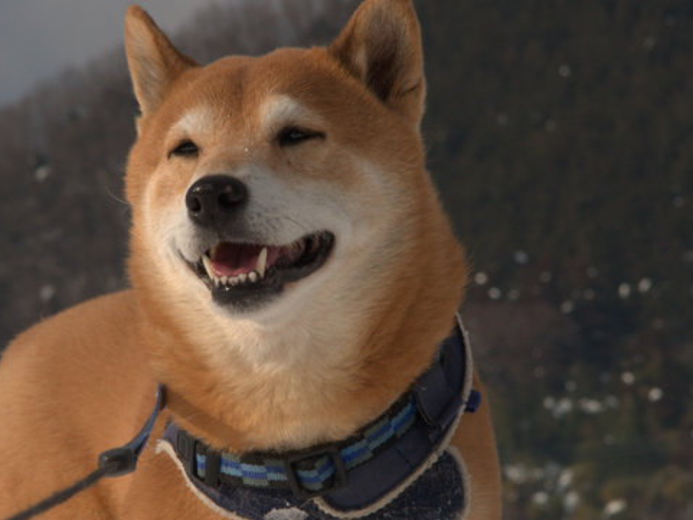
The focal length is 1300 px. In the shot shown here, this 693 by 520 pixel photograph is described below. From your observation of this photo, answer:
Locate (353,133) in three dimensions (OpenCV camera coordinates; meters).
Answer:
(0.02, -0.28, 2.94)

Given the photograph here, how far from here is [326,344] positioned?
2803 millimetres

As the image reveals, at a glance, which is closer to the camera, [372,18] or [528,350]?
[372,18]

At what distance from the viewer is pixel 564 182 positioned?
76.4m

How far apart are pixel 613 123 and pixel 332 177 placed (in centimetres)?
7925

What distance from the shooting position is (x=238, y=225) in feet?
8.59

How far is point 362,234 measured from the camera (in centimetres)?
282

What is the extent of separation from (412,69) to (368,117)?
24 centimetres

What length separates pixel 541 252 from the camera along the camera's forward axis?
70.6 m

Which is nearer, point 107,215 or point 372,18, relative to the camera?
point 372,18

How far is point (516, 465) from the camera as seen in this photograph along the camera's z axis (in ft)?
194

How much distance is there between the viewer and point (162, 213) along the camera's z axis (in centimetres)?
288

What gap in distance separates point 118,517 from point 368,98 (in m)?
1.20

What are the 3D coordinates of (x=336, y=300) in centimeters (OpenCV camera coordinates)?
(-2, 9, 280)

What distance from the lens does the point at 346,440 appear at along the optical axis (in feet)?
9.14

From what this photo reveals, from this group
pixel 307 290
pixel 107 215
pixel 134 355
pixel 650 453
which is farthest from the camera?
pixel 107 215

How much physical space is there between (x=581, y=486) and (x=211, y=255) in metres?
55.0

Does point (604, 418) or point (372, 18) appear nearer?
point (372, 18)

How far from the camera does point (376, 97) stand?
10.3 ft

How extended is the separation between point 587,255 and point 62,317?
6687 centimetres

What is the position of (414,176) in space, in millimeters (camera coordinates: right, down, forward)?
(154, -190, 2987)

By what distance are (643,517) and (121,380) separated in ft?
148

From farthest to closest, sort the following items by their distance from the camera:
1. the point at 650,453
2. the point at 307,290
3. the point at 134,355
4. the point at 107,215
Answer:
the point at 107,215 > the point at 650,453 > the point at 134,355 > the point at 307,290
